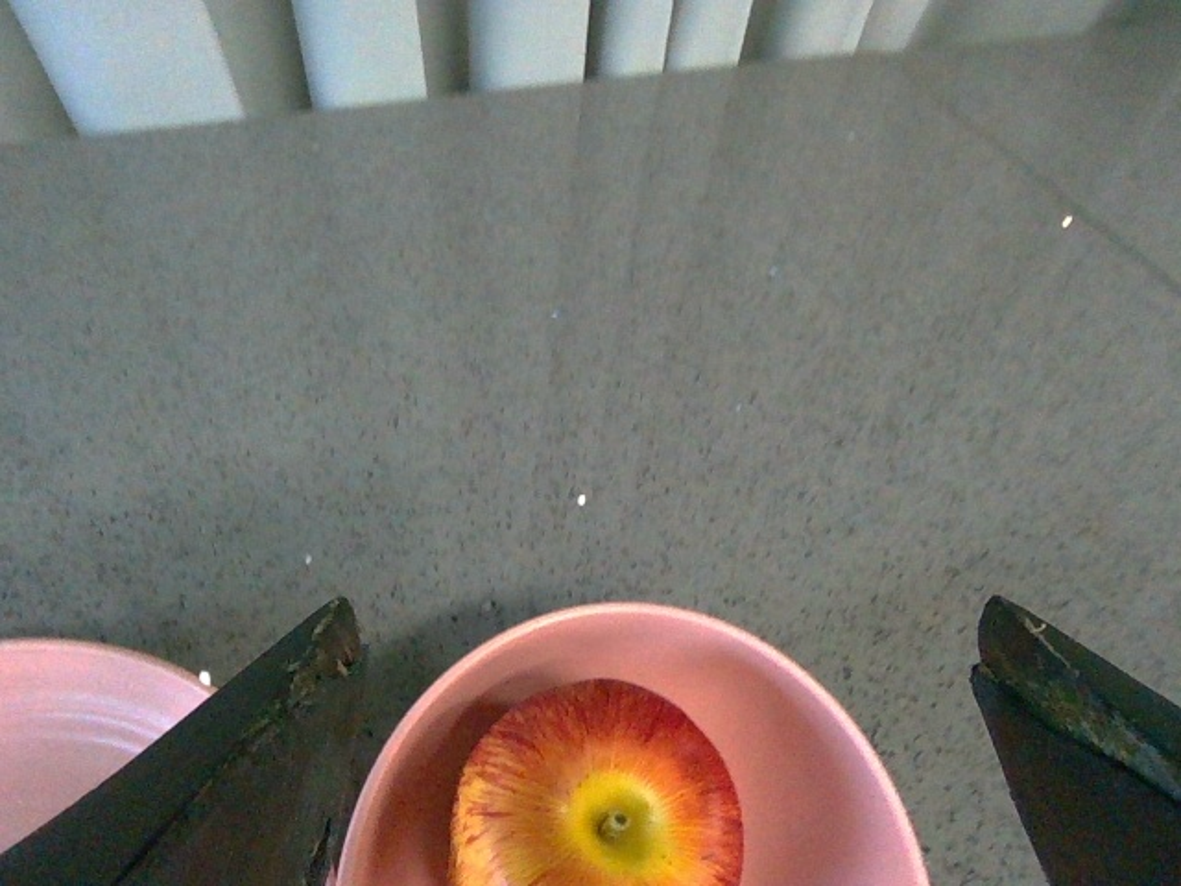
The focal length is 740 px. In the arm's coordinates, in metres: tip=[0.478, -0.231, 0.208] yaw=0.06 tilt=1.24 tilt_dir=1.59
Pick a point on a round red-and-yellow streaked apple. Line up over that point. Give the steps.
Round red-and-yellow streaked apple: pixel (593, 785)
Where the gripper would land: (583, 788)
Error right in the picture ~ 0.002 m
Error up in the picture ~ 0.001 m
Picture right, in the arm's axes = (cos(yaw), sin(yaw)) = (cos(0.06), sin(0.06)) = (0.998, 0.060)
Picture up, in the arm's axes = (-sin(yaw), cos(yaw)) = (-0.060, 0.998)
Move = error right * picture right + error up * picture up = 0.002 * (0.998, 0.060) + 0.001 * (-0.060, 0.998) = (0.002, 0.001) m
New position = tip + move = (0.478, -0.231) + (0.002, 0.001) = (0.480, -0.230) m
Length of the move = sqrt(0.002**2 + 0.001**2) = 0.002 m
Already lined up (within 0.02 m)? 0.002 < 0.02, so yes
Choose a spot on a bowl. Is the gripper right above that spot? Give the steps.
Bowl: pixel (825, 822)
Where the gripper would land: (583, 788)
Error right in the picture ~ 0.064 m
Error up in the picture ~ 0.001 m
Picture right, in the arm's axes = (cos(yaw), sin(yaw)) = (cos(0.06), sin(0.06)) = (0.998, 0.060)
Picture up, in the arm's axes = (-sin(yaw), cos(yaw)) = (-0.060, 0.998)
Move = error right * picture right + error up * picture up = 0.064 * (0.998, 0.060) + 0.001 * (-0.060, 0.998) = (0.064, 0.005) m
New position = tip + move = (0.478, -0.231) + (0.064, 0.005) = (0.542, -0.226) m
Length of the move = sqrt(0.064**2 + 0.005**2) = 0.064 m
Lined up (within 0.02 m)? 0.064 >= 0.02, so no
